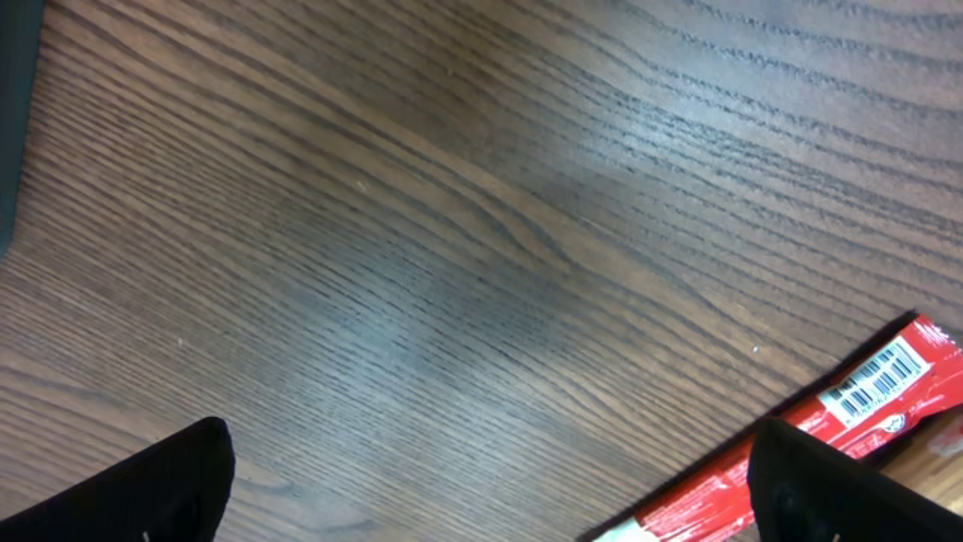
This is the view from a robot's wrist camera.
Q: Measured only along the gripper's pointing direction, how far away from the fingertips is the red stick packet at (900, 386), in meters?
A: 0.062 m
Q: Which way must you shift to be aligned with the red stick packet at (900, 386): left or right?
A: right
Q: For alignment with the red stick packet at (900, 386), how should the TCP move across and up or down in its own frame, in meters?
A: 0.144 m to the right; 0.036 m down
